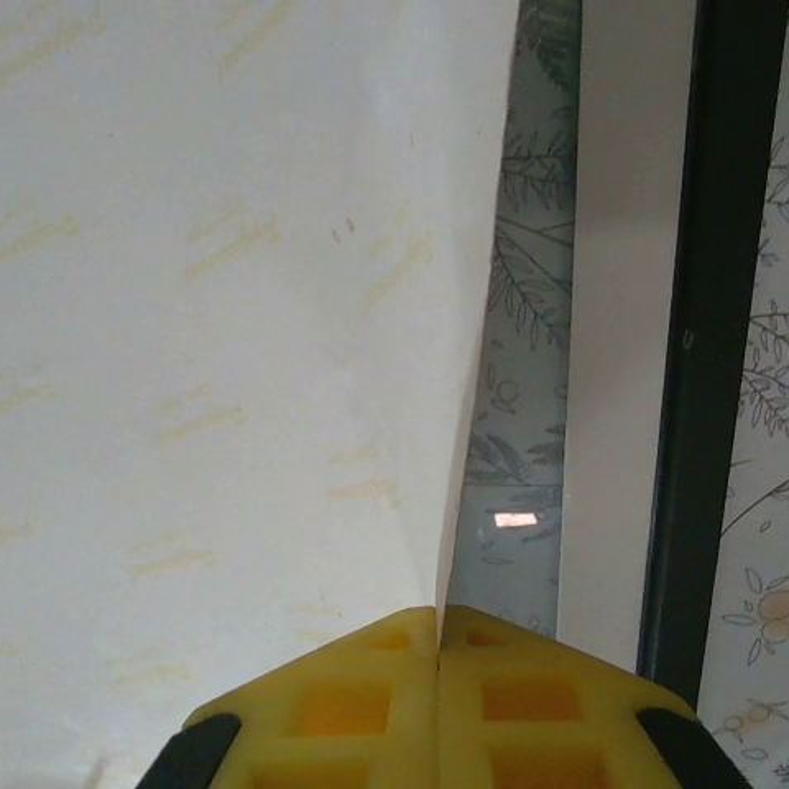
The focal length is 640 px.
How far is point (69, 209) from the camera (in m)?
0.156
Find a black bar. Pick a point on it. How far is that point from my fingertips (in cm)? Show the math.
Where the fingertips would meet: at (435, 638), depth ≈ 9.3 cm
Black bar: at (738, 50), depth ≈ 14.0 cm
Forward = object depth − fingertip depth = 14.0 − 9.3 = 4.7 cm
Right of the fingertips ≈ 6.8 cm
Down from the fingertips ≈ -11.1 cm
Total distance = √(forward² + right² + down²) = √(4.7² + 6.8² + (-11.1)²) = 13.8 cm
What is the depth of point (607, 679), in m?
0.069
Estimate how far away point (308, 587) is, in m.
0.184
